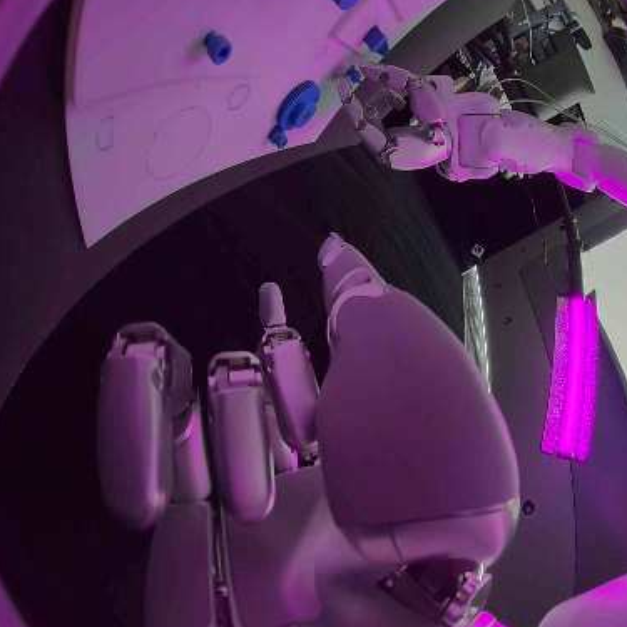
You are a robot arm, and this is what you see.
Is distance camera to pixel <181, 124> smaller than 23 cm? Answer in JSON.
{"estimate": true}
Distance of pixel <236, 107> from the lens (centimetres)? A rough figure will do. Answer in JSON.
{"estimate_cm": 18}
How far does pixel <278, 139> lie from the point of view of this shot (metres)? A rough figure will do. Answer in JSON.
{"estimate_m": 0.26}
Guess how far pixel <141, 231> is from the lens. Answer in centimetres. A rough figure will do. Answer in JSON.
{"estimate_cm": 21}
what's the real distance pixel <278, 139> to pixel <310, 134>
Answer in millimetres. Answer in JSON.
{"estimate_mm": 134}
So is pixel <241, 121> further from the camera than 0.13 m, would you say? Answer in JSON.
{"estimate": true}
